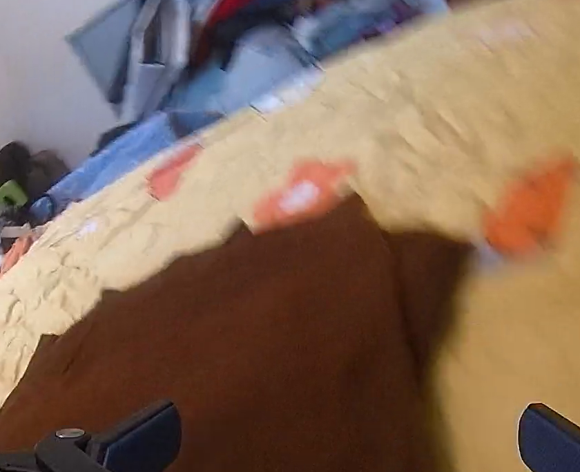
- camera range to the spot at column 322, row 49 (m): 1.90
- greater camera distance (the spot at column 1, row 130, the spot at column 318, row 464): spot at column 1, row 130
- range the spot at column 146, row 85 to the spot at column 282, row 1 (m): 0.61
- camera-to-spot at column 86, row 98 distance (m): 2.62
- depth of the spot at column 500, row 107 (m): 0.35
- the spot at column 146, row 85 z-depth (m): 1.88
